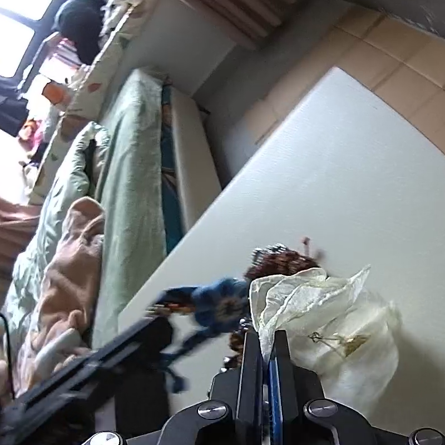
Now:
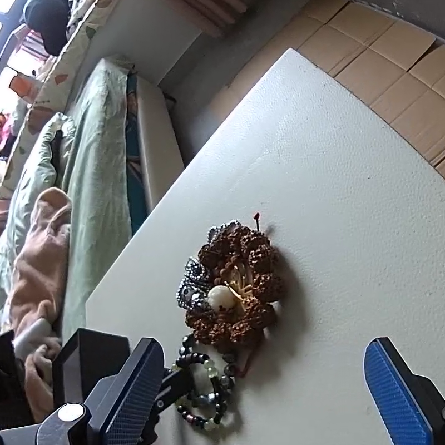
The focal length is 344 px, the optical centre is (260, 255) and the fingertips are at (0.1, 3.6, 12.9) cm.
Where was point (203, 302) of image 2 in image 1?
[249, 326]
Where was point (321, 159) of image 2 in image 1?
[372, 183]
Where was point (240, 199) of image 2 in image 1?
[286, 221]
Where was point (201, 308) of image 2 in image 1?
[247, 332]
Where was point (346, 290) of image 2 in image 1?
[393, 317]
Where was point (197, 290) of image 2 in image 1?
[243, 313]
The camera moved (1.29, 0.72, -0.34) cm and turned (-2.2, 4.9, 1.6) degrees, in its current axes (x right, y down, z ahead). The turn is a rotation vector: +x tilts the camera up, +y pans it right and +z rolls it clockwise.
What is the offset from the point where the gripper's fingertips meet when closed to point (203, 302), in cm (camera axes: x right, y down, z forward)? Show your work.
Same point in image 1: (249, 326)
Lens distortion: small
With the camera's turn undone = (249, 326) rotated by (2.2, -4.9, -1.6) degrees = (221, 313)
Disparity in x = 221 - 203 = 18 px
Pixels from centre = 221 - 260 = -39 px
Depth = (focal length · move right - pixels from centre · move ahead) / disparity = (344 · 1.29 - (-39) · (-0.34)) / 18 = (443.76 - 13.26) / 18 = 430.5 / 18 = 23.9 cm
Right of the camera = (x - centre x) · depth / focal length = (203 - 260) · 23.9 / 344 = -4.0 cm
Down from the camera = (y - centre y) · depth / focal length = (302 - 255) · 23.9 / 344 = 3.3 cm
Offset = (right, down, depth) - fingertips = (-4.0, 3.3, 23.9) - (0.1, 3.6, 12.9) = (-4.1, -0.3, 11.0) cm
Between the fingers? no
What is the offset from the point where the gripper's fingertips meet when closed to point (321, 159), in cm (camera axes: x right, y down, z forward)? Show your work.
Same point in image 1: (372, 183)
Lens distortion: too large to triangulate
Depth by eye ≈ 21.9 cm
Right of the camera ≈ 4.0 cm
Down from the camera ≈ -6.3 cm
Offset = (right, down, depth) - fingertips = (4.0, -6.3, 21.9) - (0.1, 3.6, 12.9) = (3.9, -9.9, 9.0) cm
Between the fingers? no
